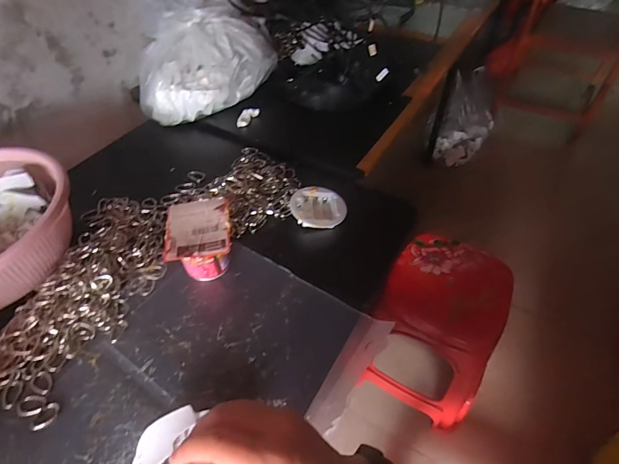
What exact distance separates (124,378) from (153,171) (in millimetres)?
476

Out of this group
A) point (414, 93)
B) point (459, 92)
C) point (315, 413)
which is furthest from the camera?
point (459, 92)

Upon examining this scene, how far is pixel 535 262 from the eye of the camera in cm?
209.4

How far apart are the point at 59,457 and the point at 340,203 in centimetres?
46.4

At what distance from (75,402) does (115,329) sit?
0.09m

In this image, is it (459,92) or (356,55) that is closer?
(356,55)

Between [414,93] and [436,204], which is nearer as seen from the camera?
[414,93]

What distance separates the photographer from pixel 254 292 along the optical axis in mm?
507

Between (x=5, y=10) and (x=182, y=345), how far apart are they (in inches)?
24.98

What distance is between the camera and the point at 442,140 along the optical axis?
183.2 centimetres

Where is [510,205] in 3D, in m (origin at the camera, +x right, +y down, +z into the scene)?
(1.180, -0.155, 2.188)

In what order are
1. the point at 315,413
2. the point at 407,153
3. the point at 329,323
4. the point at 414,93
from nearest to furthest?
the point at 315,413 < the point at 329,323 < the point at 414,93 < the point at 407,153

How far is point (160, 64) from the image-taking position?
76.4 cm

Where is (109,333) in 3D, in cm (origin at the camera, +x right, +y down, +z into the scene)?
(-25.4, 12.9, 47.3)

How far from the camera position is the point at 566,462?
1.07m

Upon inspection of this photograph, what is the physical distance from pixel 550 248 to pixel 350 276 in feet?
5.65

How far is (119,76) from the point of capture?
0.85m

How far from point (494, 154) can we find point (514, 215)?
377 millimetres

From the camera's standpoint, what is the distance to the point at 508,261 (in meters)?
2.20

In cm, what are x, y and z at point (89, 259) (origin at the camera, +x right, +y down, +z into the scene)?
(-30.0, 3.8, 50.9)

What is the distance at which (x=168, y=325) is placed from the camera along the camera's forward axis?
0.48 metres

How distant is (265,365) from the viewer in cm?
43.9

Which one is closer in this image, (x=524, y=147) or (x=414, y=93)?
(x=414, y=93)
